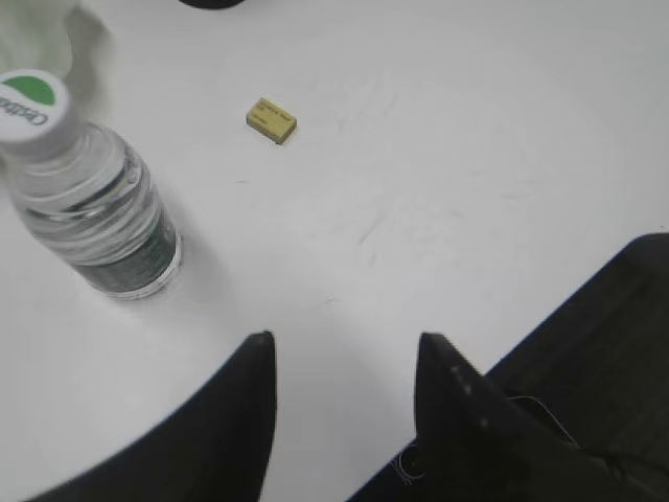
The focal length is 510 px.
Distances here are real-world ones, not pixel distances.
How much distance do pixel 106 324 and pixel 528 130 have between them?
13.24 inches

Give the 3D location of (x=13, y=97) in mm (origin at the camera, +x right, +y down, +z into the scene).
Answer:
(-108, -45, 174)

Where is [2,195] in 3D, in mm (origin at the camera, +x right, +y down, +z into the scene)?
(-214, -23, 335)

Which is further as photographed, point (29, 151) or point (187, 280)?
point (187, 280)

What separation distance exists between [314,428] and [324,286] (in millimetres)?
88

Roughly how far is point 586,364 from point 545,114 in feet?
2.756

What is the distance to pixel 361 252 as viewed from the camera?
1.158 ft

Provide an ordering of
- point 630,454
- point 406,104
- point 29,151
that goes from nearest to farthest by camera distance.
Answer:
point 29,151 < point 406,104 < point 630,454

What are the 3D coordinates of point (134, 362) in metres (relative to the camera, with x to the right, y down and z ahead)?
(-0.120, 0.078, 0.308)

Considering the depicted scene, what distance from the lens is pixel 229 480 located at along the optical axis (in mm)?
78

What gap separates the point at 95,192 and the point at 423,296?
0.714 ft

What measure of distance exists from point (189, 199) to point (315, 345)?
130 millimetres

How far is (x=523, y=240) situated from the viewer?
14.69 inches

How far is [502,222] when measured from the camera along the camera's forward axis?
1.234 ft

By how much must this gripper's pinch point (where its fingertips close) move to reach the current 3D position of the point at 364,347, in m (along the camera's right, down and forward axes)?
(0.016, 0.039, 0.210)

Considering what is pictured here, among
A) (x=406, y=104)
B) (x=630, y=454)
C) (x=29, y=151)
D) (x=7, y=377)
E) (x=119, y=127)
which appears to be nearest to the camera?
(x=29, y=151)

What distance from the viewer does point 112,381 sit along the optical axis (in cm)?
30.3

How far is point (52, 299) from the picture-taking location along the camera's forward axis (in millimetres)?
315

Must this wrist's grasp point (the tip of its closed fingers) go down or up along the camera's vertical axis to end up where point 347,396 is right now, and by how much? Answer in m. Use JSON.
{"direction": "down", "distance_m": 0.067}

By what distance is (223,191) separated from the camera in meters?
0.356

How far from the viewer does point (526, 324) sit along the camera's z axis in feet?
1.149

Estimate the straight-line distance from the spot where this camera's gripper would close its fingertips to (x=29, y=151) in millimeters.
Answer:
135

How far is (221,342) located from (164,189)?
112 mm

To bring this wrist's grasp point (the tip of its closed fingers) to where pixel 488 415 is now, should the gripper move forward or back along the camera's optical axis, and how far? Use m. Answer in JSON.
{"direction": "back", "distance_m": 0.037}

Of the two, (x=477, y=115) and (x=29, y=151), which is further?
(x=477, y=115)

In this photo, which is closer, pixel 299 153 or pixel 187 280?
pixel 187 280

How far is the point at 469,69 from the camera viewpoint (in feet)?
1.394
